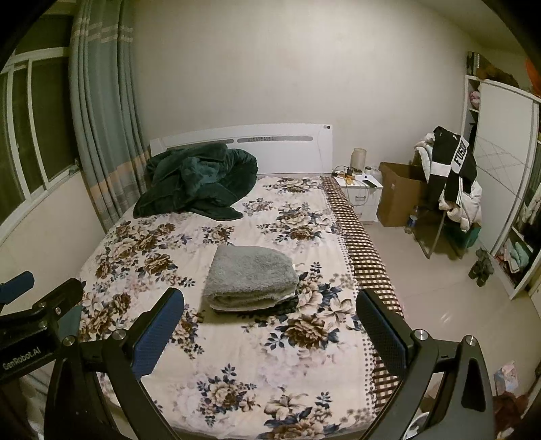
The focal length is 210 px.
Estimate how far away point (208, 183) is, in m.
1.340
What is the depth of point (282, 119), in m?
1.652
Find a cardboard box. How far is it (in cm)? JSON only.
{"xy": [398, 193], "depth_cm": 165.5}
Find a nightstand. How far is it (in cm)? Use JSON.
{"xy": [363, 190], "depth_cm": 168.8}
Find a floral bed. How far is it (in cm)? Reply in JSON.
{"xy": [162, 237], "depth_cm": 112.0}
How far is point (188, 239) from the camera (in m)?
1.105
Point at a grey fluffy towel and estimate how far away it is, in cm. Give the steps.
Pixel: (252, 276)
Opposite edges: (207, 276), (298, 282)
Span in the image = sqrt((298 - 207)**2 + (282 - 276)**2) = 91 px
Actual span ~ 30.2 cm
Depth = focal length * actual span / span in the image = 210 * 30.2 / 91 = 69.7 cm
